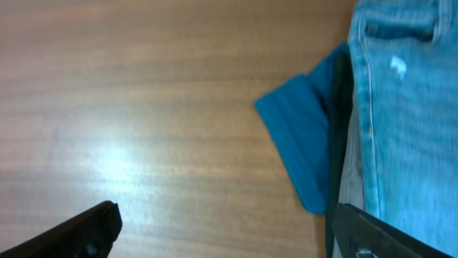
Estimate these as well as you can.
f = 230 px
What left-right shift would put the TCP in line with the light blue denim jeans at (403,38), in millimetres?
Right 235 millimetres
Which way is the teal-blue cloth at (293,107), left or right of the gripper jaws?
Right
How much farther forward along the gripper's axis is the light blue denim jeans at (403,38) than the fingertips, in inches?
10.2 inches
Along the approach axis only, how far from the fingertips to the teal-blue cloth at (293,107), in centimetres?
22.7 centimetres
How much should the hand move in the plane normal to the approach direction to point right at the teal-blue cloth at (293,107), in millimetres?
Right 89 millimetres, down 34 millimetres
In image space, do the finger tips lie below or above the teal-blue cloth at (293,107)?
Below
